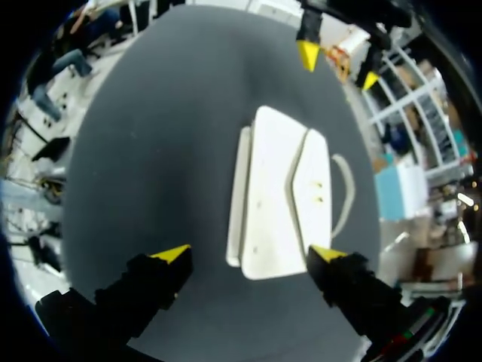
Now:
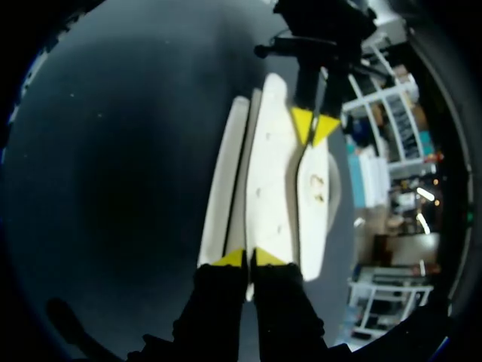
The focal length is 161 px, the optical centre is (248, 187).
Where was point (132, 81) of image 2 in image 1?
[179, 125]
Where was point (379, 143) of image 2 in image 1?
[416, 149]
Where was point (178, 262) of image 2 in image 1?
[213, 249]
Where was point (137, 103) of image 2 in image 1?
[186, 142]
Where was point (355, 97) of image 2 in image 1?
[389, 103]
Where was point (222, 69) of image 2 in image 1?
[246, 108]
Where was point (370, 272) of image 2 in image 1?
[409, 289]
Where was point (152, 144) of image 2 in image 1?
[199, 171]
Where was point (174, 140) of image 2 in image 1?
[214, 168]
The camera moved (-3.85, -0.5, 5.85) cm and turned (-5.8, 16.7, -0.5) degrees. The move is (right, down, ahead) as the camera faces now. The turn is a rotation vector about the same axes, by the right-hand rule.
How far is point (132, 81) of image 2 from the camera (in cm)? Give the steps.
In image 1: (179, 125)
Lens distortion: too large to triangulate
Estimated depth ≈ 10.1 cm
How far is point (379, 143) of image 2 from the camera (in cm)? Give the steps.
In image 1: (416, 149)
Lens distortion: too large to triangulate
Estimated depth ≈ 182.9 cm
